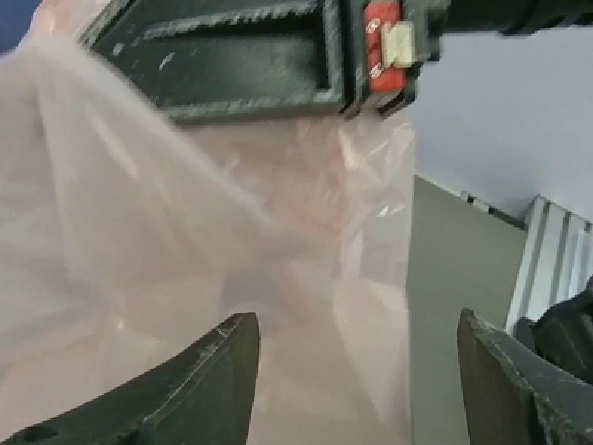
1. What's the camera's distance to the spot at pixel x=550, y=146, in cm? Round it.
About 68 cm from the camera.
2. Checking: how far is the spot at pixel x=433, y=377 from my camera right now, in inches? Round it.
20 in, roughly.
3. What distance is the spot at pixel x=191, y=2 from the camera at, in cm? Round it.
About 15 cm.
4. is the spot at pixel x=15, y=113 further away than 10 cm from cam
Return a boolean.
True
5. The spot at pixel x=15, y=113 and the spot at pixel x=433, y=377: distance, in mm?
Looks like 444 mm.
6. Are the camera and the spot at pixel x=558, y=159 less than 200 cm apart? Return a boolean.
True
